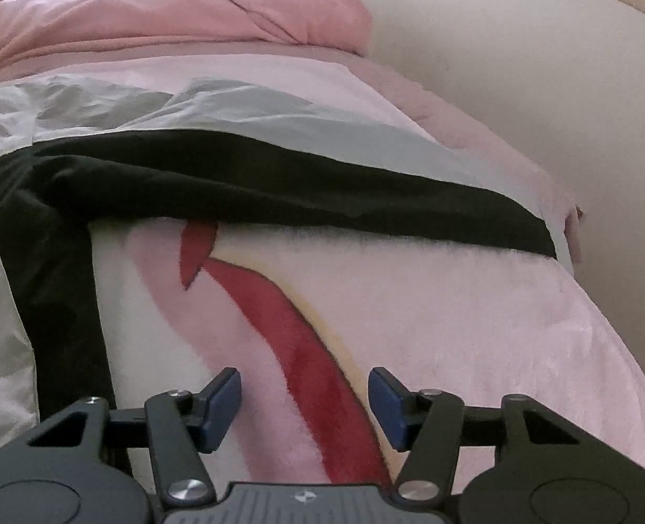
The camera is separated from the spot at pixel (x=480, y=348) by 194 millimeters.
Looking at the spot at pixel (x=153, y=43) and the spot at pixel (x=283, y=174), the camera sits closer to the spot at pixel (x=283, y=174).
Of the spot at pixel (x=584, y=116) and the spot at pixel (x=197, y=311), the more distant from the viewpoint is the spot at pixel (x=584, y=116).
The 3D distance between the spot at pixel (x=153, y=43) and the spot at pixel (x=480, y=348) comes to 640 millimeters.
Of the spot at pixel (x=89, y=376) and the spot at pixel (x=349, y=378), the one with the larger depth is the spot at pixel (x=349, y=378).
The direct distance between the spot at pixel (x=349, y=378) and the spot at pixel (x=584, y=116) works out to 1095 millimeters.
The estimated distance from the spot at pixel (x=283, y=174) to the spot at pixel (x=197, y=311) is 106 millimeters.
